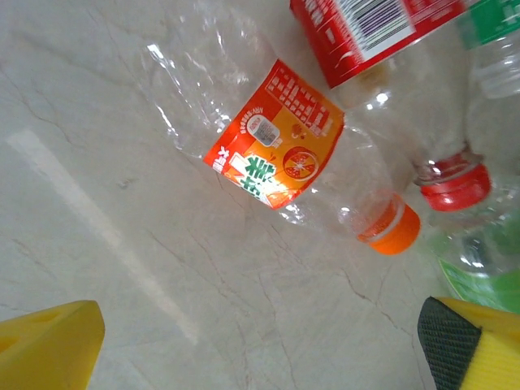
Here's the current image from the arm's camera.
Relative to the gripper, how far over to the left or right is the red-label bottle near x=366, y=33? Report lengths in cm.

4 cm to the right, roughly.

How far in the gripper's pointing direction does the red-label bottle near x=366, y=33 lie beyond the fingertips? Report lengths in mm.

Around 70 mm forward.

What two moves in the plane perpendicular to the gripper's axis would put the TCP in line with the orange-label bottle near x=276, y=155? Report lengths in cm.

Move the gripper 1 cm to the right and 3 cm up.

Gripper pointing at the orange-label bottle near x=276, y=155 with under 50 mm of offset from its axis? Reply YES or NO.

YES

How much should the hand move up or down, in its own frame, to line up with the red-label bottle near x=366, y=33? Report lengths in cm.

For the arm to point straight at the red-label bottle near x=366, y=33, its up/down shift in gripper coordinates is 7 cm up.

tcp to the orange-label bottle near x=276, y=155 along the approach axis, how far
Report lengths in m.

0.05 m forward.

